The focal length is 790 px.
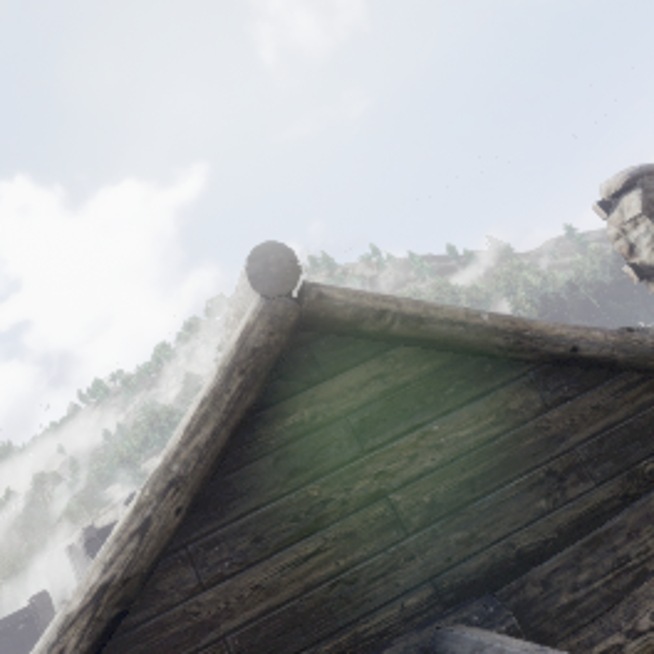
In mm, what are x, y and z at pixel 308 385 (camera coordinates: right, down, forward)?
(-205, 406, 6502)

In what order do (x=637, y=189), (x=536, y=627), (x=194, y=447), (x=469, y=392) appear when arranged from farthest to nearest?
(x=637, y=189) > (x=469, y=392) > (x=536, y=627) > (x=194, y=447)

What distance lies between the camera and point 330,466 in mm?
6400

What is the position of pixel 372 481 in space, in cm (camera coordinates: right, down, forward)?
(25, 108, 646)

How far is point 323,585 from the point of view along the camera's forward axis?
619 centimetres

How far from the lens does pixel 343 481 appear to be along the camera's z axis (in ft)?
21.0

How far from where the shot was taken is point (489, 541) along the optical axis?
6.58 meters

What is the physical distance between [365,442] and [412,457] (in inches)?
14.3

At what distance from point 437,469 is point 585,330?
1.72 m

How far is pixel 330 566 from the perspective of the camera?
6.23m

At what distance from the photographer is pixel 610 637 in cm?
638

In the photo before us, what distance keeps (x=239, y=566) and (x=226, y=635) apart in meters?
0.43

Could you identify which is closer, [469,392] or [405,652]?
[405,652]

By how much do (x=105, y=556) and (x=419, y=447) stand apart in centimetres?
247

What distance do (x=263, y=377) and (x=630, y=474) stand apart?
2.86m

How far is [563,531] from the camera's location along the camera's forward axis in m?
6.75

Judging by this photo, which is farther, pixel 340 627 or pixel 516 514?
pixel 516 514

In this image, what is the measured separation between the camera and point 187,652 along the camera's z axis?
19.2ft

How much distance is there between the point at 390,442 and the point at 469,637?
1367 mm

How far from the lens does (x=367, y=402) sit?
6595 mm

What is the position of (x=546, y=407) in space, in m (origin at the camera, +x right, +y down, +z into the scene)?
(1.60, 0.53, 6.96)

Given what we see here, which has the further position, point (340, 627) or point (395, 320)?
point (395, 320)

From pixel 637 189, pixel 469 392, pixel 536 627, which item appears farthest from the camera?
pixel 637 189
